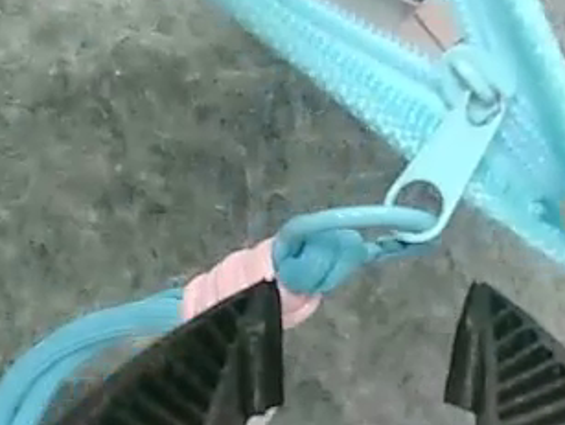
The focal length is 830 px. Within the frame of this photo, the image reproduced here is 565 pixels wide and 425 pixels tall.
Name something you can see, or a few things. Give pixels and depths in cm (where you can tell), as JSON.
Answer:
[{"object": "pink band", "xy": [230, 276]}, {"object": "blue strap", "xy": [63, 365], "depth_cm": 20.5}]

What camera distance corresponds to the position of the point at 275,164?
0.836ft

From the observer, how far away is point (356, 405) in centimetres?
24.9

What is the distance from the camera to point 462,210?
280 mm

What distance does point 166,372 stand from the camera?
0.108m

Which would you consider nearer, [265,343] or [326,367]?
[265,343]

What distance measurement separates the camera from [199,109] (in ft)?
0.819

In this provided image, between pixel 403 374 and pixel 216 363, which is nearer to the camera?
pixel 216 363

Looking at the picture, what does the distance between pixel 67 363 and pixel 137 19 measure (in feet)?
0.339

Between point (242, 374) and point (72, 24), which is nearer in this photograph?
point (242, 374)

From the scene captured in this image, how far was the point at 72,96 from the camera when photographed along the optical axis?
9.28 inches

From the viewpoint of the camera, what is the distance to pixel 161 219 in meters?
0.238

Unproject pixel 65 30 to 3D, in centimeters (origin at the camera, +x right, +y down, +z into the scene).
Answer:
(-6.1, -5.2, 23.9)

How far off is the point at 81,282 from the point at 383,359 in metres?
0.093

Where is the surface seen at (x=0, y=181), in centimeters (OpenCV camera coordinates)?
(-7.3, -0.8, 22.4)

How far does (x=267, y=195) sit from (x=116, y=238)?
0.047m

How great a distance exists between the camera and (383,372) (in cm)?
25.4

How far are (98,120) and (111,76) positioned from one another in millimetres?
14
